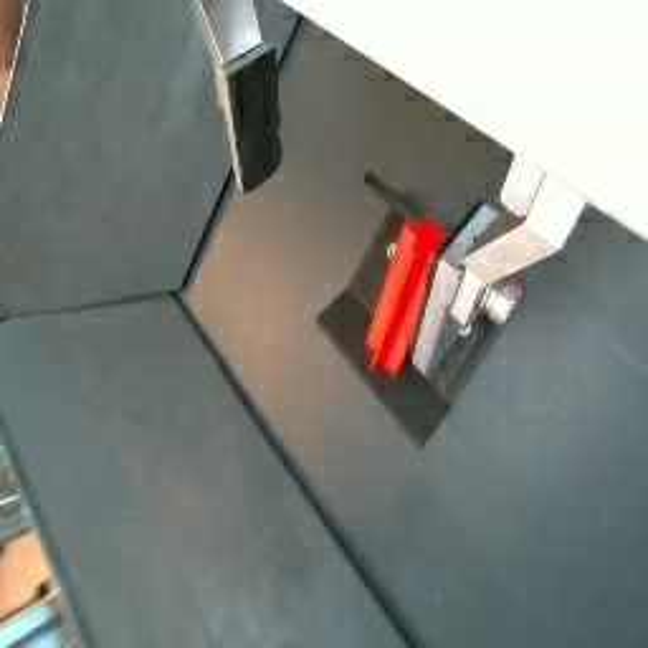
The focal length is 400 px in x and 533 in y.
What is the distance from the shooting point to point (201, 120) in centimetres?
40.7

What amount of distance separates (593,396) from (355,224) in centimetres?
21.4

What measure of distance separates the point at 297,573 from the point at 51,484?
0.823 ft

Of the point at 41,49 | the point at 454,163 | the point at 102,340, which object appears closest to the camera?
the point at 454,163

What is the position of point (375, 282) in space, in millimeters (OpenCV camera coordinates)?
(53, -28, 352)

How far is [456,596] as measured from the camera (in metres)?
0.33

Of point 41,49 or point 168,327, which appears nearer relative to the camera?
point 41,49

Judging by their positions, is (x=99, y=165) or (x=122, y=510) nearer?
(x=122, y=510)

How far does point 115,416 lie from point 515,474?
0.39 meters

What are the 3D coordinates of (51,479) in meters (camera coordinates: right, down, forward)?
(-0.263, 0.116, 0.388)

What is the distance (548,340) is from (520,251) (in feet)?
0.78

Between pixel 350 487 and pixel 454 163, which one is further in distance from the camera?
pixel 350 487

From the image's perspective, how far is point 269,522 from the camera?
37.9 centimetres

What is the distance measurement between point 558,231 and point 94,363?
0.47m

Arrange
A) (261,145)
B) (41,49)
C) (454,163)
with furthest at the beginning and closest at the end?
(41,49) → (454,163) → (261,145)

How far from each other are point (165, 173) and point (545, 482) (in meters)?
0.42

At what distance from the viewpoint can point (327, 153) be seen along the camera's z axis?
379 mm

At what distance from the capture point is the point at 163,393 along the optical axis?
0.43 metres

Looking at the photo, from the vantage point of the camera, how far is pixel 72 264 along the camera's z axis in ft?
1.47

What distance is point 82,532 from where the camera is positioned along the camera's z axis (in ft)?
1.21

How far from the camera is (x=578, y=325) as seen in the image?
28.5 cm

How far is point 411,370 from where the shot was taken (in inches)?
13.16

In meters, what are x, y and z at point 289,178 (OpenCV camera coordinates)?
(-0.027, -0.111, 0.400)
